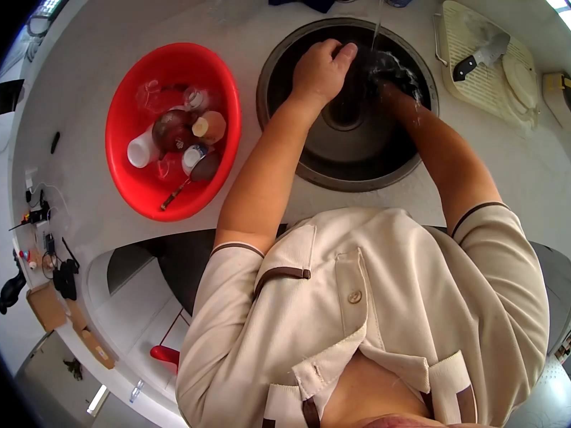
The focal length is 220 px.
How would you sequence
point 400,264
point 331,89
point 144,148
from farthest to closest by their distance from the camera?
1. point 144,148
2. point 331,89
3. point 400,264

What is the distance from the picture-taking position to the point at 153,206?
0.35 m

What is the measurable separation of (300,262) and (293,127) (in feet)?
0.51

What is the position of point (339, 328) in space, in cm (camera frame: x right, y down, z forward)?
(4.3, 9.6, 16.2)

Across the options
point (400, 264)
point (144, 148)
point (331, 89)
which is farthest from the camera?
point (144, 148)

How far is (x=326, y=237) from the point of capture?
0.26 metres

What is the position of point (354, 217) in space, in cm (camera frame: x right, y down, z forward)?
(9.6, 0.5, 30.0)

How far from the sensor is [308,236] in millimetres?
256

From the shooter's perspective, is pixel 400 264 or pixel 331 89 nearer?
pixel 400 264

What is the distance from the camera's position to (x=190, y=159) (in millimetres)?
353

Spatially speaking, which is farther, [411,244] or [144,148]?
[144,148]

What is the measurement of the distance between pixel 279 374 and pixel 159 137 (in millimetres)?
374

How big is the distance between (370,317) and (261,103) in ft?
1.26

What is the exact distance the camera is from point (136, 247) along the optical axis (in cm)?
157.9

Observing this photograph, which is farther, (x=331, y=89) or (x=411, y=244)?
(x=331, y=89)

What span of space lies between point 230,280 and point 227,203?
108mm

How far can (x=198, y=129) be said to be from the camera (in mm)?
332

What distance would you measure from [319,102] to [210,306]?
26.3 centimetres

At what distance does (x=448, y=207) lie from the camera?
0.24 m

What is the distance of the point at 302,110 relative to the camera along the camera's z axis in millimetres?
245

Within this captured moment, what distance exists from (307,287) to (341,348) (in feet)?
0.22

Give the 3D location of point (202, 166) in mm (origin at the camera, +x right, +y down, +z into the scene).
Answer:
(-146, -81, 360)

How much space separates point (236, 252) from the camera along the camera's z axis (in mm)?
248
